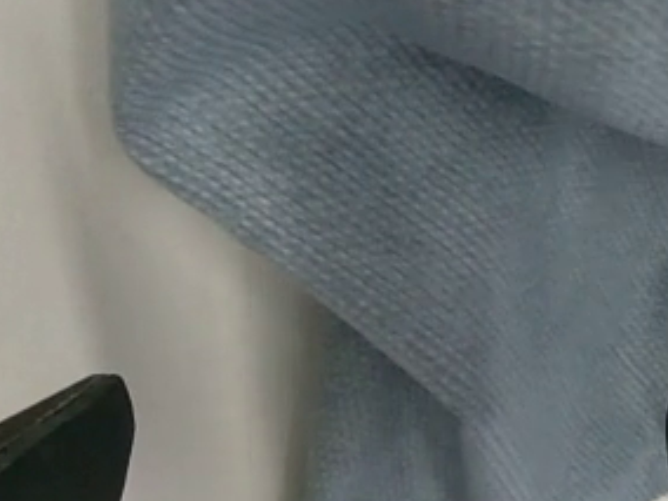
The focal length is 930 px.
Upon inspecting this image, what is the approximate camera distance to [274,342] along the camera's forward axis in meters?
0.245

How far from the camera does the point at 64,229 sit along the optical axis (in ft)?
0.710

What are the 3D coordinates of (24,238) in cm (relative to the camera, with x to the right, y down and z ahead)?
(-7.0, -0.3, 21.5)

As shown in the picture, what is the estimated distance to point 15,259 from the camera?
0.710 feet

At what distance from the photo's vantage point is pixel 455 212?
18.9cm

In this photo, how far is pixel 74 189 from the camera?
0.696ft

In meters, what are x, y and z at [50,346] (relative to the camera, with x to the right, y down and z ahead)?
(-0.069, 0.024, 0.229)

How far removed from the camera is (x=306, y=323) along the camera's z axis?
244 millimetres

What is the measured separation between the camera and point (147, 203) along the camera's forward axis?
0.218 m

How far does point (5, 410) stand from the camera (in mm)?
234

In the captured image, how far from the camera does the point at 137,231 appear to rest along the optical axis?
0.724 feet
